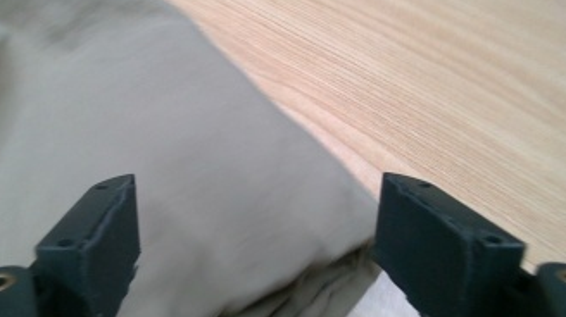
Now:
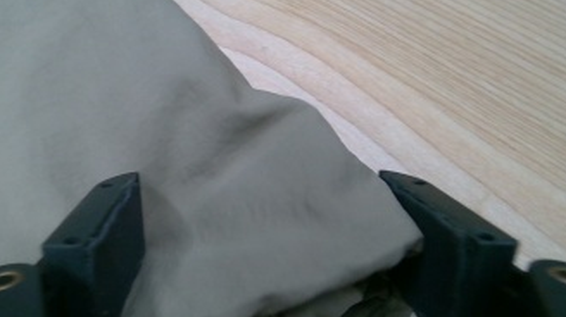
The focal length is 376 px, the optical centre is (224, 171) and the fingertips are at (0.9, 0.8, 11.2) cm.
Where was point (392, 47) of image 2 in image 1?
[369, 117]
